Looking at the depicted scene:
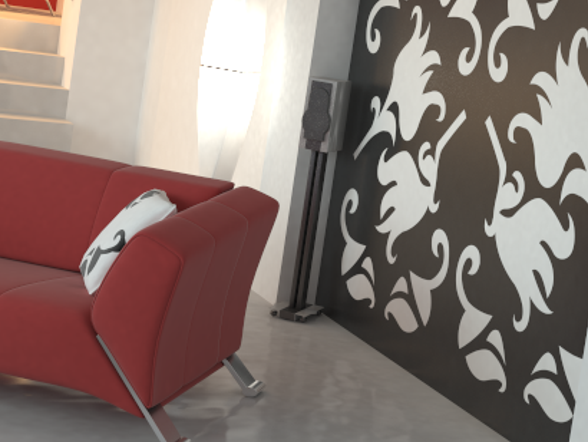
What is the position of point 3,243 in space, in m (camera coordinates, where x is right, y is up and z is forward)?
(-1.04, -0.07, 4.84)

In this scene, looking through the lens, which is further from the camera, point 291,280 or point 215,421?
point 291,280

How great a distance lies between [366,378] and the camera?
5.17 metres

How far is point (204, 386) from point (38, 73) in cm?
475

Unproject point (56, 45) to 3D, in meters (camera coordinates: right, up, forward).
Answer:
(-1.68, 1.26, 9.30)

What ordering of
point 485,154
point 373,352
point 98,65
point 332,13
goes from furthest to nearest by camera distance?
point 98,65 → point 332,13 → point 373,352 → point 485,154

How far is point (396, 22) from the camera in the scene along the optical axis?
5.60 meters

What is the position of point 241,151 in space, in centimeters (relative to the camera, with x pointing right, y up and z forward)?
(-29, 39, 725)

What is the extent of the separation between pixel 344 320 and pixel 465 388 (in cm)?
110

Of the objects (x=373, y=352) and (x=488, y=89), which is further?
(x=373, y=352)

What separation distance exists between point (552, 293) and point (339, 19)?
208cm

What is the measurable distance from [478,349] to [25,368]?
1663mm

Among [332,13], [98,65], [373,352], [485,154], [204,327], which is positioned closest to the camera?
[204,327]

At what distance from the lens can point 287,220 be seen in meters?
6.07

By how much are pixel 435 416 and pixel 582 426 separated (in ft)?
3.20

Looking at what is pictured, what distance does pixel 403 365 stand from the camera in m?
5.36

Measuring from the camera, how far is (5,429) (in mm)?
4169

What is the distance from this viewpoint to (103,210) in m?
4.76

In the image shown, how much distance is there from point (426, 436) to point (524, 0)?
5.35ft

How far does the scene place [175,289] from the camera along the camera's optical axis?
13.2 ft

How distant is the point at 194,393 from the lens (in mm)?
4725

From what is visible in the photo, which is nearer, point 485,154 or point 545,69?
point 545,69

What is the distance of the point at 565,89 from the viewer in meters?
4.38
